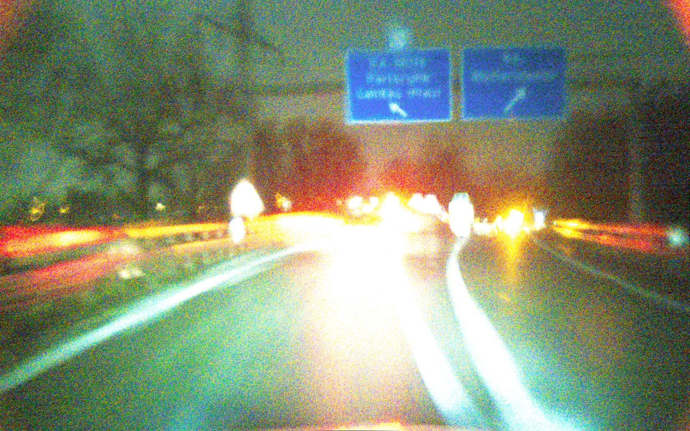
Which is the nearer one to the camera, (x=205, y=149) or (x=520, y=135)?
(x=520, y=135)

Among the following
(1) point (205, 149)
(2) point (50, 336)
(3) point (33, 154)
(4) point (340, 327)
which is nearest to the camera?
(2) point (50, 336)

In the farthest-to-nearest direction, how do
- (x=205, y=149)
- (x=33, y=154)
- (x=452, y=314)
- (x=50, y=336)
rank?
1. (x=205, y=149)
2. (x=33, y=154)
3. (x=452, y=314)
4. (x=50, y=336)

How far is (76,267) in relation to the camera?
839 cm

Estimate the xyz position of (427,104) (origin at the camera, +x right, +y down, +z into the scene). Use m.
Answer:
(3.28, -4.36, 24.74)

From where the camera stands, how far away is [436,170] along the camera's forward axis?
24916mm

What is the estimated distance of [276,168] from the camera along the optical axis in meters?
25.2

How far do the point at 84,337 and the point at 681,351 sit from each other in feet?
23.6

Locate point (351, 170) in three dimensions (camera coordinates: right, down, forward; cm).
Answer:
(4, -172, 2494)

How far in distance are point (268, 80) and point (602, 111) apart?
1411 cm

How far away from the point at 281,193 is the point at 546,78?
12.2 m

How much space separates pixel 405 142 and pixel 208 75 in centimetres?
855

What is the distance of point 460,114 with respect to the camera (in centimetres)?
2468

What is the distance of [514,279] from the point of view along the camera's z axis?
564 inches

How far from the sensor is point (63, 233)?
330 inches

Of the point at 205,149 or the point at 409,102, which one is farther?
the point at 205,149

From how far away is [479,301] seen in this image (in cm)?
1038

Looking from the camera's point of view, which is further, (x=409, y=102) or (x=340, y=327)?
(x=409, y=102)

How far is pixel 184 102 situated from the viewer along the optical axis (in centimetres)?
2199

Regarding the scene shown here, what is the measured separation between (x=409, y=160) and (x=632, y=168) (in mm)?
9669

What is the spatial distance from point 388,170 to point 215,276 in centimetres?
1311

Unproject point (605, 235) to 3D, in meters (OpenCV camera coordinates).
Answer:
(11.20, 0.98, 25.53)

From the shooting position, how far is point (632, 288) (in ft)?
44.3
